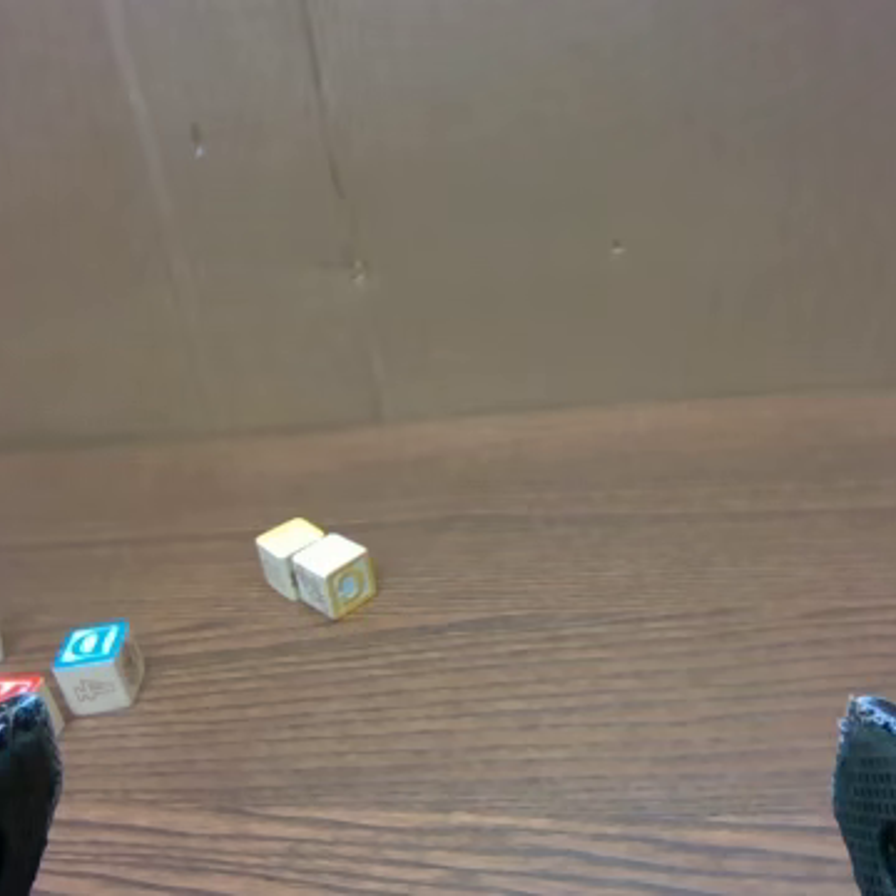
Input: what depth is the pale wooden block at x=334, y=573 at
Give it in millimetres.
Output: 422
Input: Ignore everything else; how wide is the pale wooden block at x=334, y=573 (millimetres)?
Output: 43
